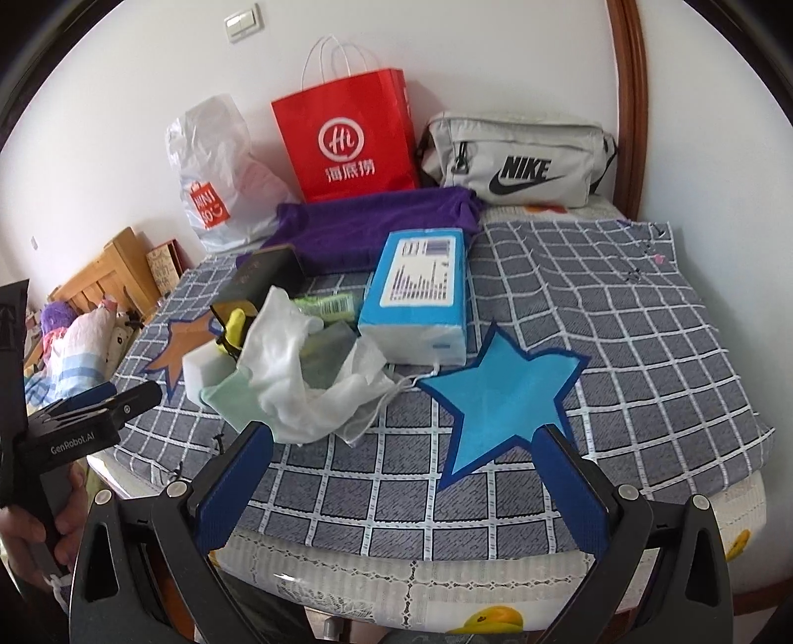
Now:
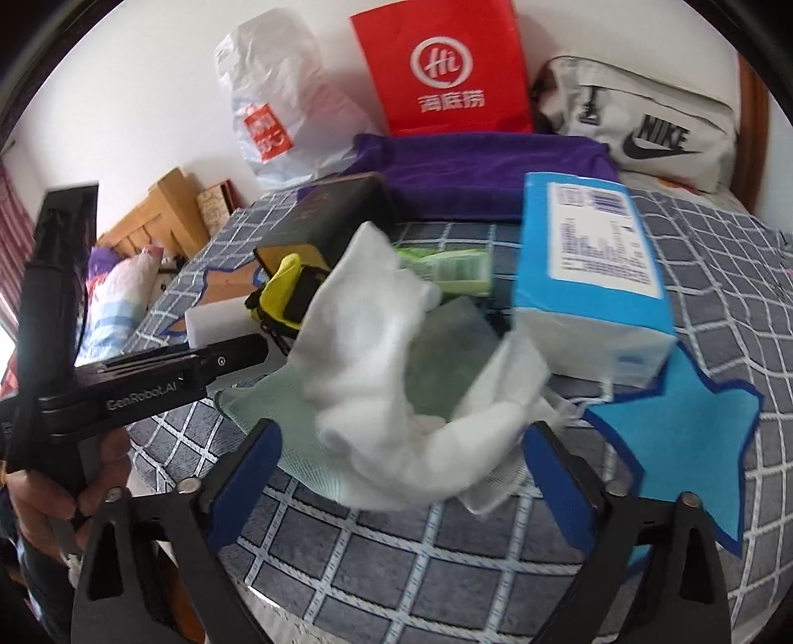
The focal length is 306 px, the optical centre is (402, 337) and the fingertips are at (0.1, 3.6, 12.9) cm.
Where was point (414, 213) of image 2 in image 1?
[318, 270]
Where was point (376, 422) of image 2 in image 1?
[287, 393]
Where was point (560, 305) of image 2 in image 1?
[383, 320]
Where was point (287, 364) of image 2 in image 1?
[237, 370]
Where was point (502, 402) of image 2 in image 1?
[352, 376]
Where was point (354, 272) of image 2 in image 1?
[269, 316]
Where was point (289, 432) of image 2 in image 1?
[244, 408]
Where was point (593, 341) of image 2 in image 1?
[410, 337]
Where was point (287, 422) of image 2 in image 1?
[241, 402]
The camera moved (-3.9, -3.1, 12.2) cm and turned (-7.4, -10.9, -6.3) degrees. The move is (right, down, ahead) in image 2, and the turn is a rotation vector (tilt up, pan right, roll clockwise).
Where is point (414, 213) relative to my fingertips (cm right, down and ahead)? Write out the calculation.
Match in image 1: (318, 270)
Lens distortion: too large to triangulate
Estimated depth ≈ 29.2 cm
Right of the camera ≈ 1.2 cm
Down from the camera ≈ -12.6 cm
From the fingertips = (right, down, depth) - fingertips = (1.2, -12.6, 29.2) - (0.1, 3.6, 12.9) = (1.1, -16.2, 16.3) cm
If I closed now, would that point be between the fingertips? no
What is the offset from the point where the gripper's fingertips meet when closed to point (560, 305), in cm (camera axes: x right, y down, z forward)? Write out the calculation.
Match in image 1: (383, 320)
Lens distortion: too large to triangulate
Estimated depth ≈ 12.9 cm
Right of the camera ≈ 7.4 cm
Down from the camera ≈ -1.5 cm
From the fingertips = (right, down, depth) - fingertips = (7.4, -1.5, 12.9) - (0.1, 3.6, 12.9) = (7.3, -5.1, 0.0) cm
If I closed now, would that point be between the fingertips? no
